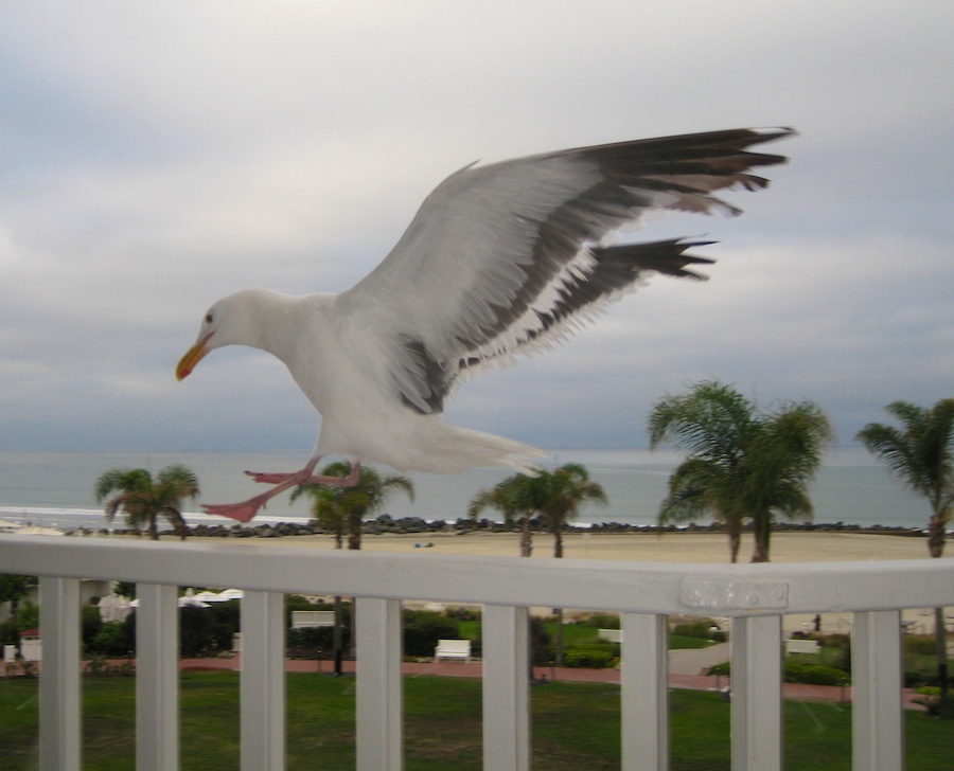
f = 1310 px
How far does the camera sit from the seagull (feet)? Return JSON.
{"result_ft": 4.1}

